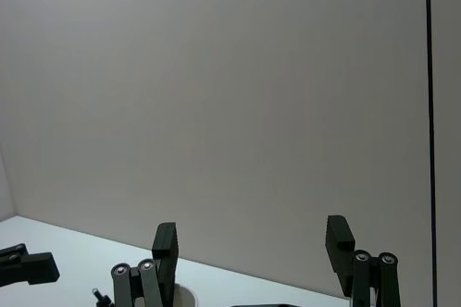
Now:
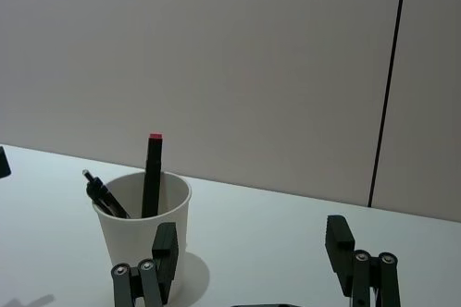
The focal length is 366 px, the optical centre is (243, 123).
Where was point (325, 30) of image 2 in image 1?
[355, 124]
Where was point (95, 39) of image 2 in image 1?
[151, 140]
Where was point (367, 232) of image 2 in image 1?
out of view
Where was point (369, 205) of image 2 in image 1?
out of view
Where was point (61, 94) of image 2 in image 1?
[127, 189]
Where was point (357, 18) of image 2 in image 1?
[387, 110]
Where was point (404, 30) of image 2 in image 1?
[442, 119]
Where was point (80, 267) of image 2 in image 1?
out of view
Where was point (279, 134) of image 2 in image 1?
[322, 231]
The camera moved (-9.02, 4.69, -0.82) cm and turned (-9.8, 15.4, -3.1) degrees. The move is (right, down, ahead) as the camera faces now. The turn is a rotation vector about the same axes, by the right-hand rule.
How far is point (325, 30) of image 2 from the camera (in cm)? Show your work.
Match in image 1: (355, 124)
Lens distortion: small
With the camera's turn undone = (355, 124) rotated by (9.8, -15.4, 3.1) degrees = (255, 65)
Parallax in x = 255 - 325 = -70 px
Pixels from centre = 255 - 243 = 12 px
Depth = (focal length * move right - pixels from centre * move ahead) / parallax = (366 * (-9.02) - 12 * (-0.82)) / (-70) = (-3301.32 - (-9.84)) / (-70) = -3291.48 / (-70) = 47.0 cm
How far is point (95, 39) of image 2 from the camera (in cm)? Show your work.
Match in image 1: (151, 140)
Lens distortion: small
With the camera's turn undone = (151, 140) rotated by (9.8, -15.4, 3.1) degrees = (35, 67)
Parallax in x = 35 - 95 = -60 px
Pixels from centre = 35 - 243 = -208 px
Depth = (focal length * move right - pixels from centre * move ahead) / parallax = (366 * (-9.02) - (-208) * (-0.82)) / (-60) = (-3301.32 - 170.56) / (-60) = -3471.88 / (-60) = 57.9 cm
